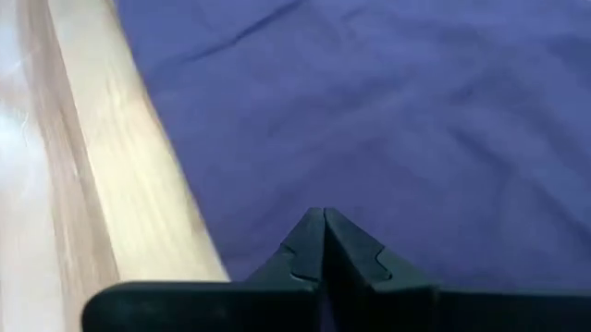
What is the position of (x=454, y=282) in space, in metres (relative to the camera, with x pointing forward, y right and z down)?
(0.101, 0.054, 0.039)

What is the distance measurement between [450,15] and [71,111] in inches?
8.99

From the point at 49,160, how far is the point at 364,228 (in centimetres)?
17.0

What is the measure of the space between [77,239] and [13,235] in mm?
36

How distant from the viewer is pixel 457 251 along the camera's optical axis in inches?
4.16

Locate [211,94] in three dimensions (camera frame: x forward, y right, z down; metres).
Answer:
(0.165, -0.046, -0.039)

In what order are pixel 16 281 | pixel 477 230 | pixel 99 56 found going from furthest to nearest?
pixel 99 56 → pixel 16 281 → pixel 477 230

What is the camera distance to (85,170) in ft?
0.508

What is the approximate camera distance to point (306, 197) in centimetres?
12.5

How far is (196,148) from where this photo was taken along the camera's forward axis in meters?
0.149

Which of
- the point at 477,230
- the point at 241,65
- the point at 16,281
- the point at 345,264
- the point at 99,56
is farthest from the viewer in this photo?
the point at 99,56

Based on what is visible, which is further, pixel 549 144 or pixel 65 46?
pixel 65 46

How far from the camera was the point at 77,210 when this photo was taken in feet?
0.467

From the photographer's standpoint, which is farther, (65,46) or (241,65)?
(65,46)

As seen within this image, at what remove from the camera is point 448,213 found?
0.371ft

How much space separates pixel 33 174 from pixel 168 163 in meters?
0.078

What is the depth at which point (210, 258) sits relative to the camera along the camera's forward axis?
0.120 meters

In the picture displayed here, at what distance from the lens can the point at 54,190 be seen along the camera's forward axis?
0.497 ft

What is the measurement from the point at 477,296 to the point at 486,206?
92 millimetres

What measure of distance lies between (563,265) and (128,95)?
21.9 centimetres

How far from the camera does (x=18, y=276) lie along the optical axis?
130mm

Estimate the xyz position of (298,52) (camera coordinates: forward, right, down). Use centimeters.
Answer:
(17.1, 0.2, -6.5)

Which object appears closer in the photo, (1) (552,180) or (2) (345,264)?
(2) (345,264)
